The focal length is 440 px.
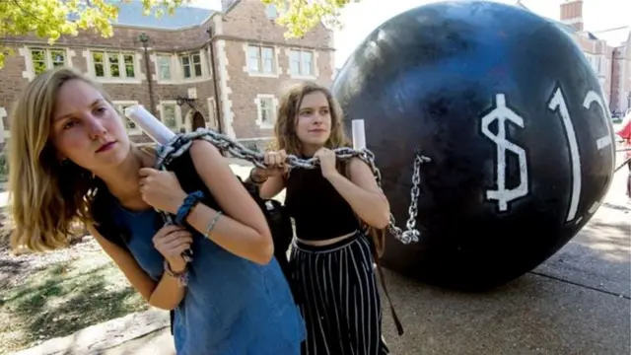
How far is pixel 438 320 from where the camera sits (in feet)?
11.3

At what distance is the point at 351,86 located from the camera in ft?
11.7

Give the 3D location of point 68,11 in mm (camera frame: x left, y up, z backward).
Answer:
(4566, 3071, -8094)

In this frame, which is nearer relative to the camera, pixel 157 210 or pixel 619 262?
pixel 157 210

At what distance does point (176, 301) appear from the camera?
1.65 m

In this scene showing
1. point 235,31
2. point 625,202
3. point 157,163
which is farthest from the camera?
point 235,31

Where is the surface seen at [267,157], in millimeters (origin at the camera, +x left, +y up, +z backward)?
(192, 81, -1761)

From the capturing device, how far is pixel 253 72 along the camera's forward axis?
2525 cm

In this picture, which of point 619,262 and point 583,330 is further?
point 619,262

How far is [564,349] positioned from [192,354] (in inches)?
102

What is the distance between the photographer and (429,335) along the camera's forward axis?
3.26 metres

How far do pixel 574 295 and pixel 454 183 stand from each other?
177 cm

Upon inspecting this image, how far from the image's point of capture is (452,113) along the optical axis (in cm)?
303

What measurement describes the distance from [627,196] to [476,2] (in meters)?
6.64

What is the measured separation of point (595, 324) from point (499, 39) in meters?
2.25

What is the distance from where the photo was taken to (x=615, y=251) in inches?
196

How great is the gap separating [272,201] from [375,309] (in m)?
0.77

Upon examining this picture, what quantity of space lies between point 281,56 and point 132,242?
84.8 ft

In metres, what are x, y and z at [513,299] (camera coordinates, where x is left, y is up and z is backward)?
(-1.69, -1.04, -3.75)

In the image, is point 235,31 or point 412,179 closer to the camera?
point 412,179

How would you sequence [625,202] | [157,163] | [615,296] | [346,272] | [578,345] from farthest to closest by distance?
1. [625,202]
2. [615,296]
3. [578,345]
4. [346,272]
5. [157,163]

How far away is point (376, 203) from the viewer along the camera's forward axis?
194 centimetres

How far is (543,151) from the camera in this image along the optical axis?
3020 millimetres
